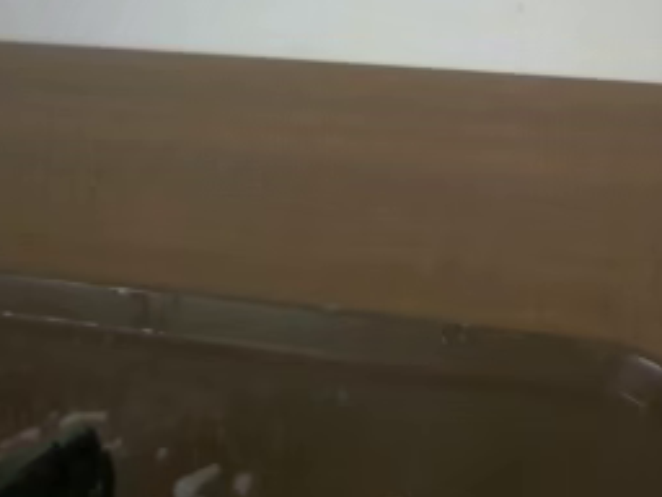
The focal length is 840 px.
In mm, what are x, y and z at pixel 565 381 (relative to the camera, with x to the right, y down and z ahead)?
(97, 55, 342)

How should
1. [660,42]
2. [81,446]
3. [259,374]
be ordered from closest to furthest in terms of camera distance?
[81,446]
[259,374]
[660,42]

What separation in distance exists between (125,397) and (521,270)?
186 millimetres

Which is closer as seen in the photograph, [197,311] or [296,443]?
[296,443]

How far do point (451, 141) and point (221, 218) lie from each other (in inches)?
6.04

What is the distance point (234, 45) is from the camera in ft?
2.242

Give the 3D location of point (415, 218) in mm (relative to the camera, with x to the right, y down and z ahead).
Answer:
(47, -16, 466)

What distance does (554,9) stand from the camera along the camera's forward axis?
0.583 m

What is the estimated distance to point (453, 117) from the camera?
56.5 cm

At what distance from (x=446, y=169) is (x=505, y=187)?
1.65 inches

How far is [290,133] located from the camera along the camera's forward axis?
1.856ft

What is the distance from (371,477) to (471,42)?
393 millimetres

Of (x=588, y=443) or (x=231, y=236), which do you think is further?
(x=231, y=236)

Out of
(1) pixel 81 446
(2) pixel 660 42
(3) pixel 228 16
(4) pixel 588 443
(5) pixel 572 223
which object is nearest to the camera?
(1) pixel 81 446

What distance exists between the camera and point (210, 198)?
50.3 cm

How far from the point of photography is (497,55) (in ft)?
2.023

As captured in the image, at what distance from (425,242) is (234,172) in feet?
0.464

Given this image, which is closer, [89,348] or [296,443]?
[296,443]

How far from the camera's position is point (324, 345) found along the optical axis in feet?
1.239

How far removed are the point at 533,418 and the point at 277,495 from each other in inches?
3.93

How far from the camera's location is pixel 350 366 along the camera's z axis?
0.368 m

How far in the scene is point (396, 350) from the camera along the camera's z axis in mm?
367

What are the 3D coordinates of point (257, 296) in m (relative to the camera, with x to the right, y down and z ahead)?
(-0.033, 0.022, 0.422)
